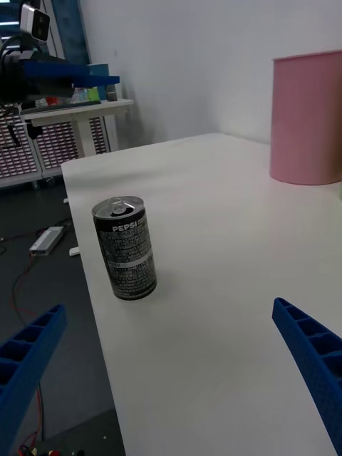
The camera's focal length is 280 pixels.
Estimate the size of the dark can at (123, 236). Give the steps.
True size ≈ 11.0 cm
Edge pixels: (115, 197), (137, 298)
Size in pixels = √((137 − 115)² + (298 − 197)²) = 103 px
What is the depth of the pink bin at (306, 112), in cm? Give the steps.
True size ≈ 21.7 cm
Edge pixels: (306, 55), (306, 184)
Size in pixels = 184 − 55 = 129 px
Distance from the camera = focal length × true size / size in pixels = 280 × 21.7 / 129 = 47.1 cm
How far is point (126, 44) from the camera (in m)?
1.847
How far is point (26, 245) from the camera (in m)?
2.189
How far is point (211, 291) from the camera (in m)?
0.305
